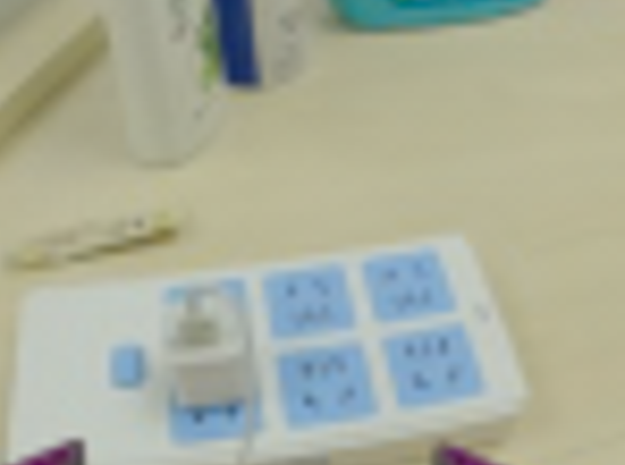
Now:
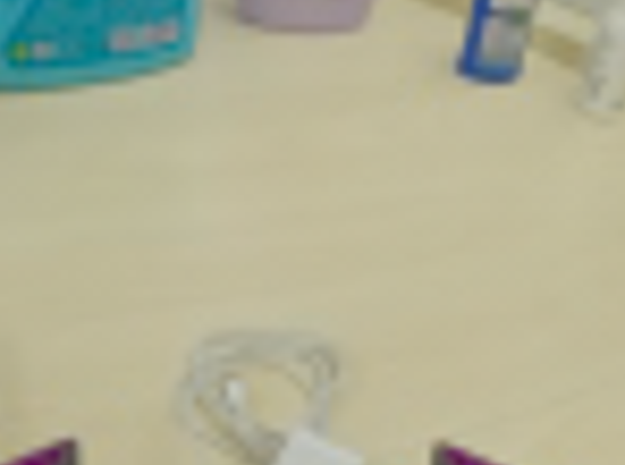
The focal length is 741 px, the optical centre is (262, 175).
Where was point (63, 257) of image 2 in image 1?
[511, 191]
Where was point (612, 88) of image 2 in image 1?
out of view
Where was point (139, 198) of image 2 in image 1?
[559, 133]
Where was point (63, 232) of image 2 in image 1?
[501, 166]
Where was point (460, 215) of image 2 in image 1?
out of view
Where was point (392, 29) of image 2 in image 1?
out of view
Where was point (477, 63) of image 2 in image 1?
out of view
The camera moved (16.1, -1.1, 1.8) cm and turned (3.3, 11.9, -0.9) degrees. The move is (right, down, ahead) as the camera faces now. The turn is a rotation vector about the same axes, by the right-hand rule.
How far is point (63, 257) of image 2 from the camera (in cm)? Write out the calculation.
In image 1: (511, 191)
Lens distortion: too large to triangulate
Depth by eye ≈ 39.1 cm
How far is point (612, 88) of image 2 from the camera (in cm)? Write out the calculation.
In image 1: out of view, so can't triangulate
Depth by eye ≈ 52.1 cm
